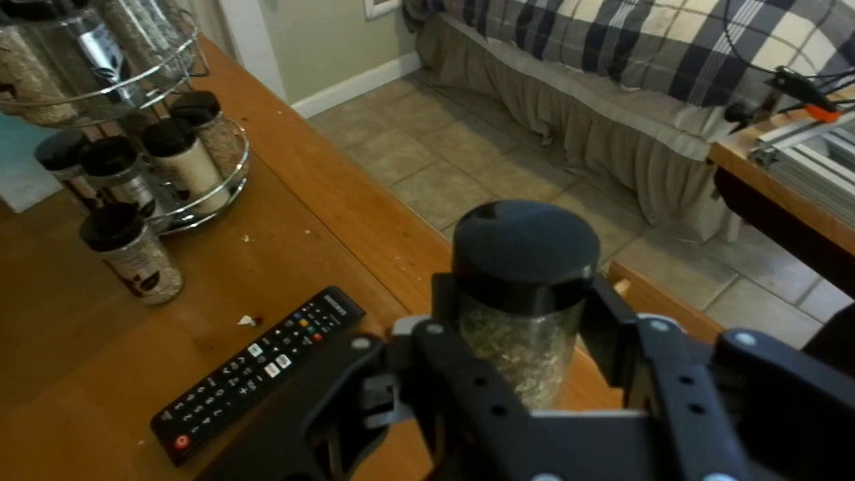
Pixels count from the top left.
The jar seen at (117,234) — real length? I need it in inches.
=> approx. 3.7 inches
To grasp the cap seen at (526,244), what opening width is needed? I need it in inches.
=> approx. 1.6 inches
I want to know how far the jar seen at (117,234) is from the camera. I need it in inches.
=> approx. 14.9 inches
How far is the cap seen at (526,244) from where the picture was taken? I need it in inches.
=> approx. 5.6 inches
